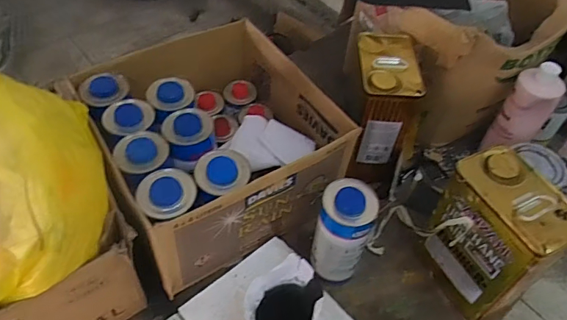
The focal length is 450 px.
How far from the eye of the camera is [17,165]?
469mm

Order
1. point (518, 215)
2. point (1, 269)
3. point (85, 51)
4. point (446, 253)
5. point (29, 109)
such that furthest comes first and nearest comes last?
1. point (85, 51)
2. point (446, 253)
3. point (518, 215)
4. point (29, 109)
5. point (1, 269)

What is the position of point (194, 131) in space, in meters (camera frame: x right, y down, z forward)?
(-0.143, -0.046, 0.716)

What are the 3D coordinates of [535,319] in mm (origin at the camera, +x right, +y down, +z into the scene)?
(807, 509, 1476)

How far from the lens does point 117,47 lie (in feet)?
7.176

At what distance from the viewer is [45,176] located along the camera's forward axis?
49.0cm

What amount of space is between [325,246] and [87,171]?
372 mm

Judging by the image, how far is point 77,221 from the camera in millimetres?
514

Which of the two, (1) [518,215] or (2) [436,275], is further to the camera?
(2) [436,275]

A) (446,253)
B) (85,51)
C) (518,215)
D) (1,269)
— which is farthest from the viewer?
(85,51)

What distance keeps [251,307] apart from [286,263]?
0.078 meters

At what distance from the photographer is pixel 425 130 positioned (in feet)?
3.121

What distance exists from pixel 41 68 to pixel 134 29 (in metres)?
0.506

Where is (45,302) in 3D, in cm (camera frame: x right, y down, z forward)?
(-29.5, 17.7, 55.5)

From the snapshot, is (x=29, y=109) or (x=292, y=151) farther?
(x=292, y=151)

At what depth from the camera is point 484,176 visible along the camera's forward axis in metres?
0.635

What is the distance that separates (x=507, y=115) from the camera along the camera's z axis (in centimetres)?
87.9

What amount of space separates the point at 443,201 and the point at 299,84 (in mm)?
328

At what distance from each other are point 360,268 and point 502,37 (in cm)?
56.6

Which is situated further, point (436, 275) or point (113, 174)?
point (436, 275)

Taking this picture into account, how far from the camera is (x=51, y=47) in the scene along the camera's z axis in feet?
6.808

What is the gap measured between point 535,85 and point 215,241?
63.3 cm

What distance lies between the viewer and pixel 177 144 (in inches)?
27.89
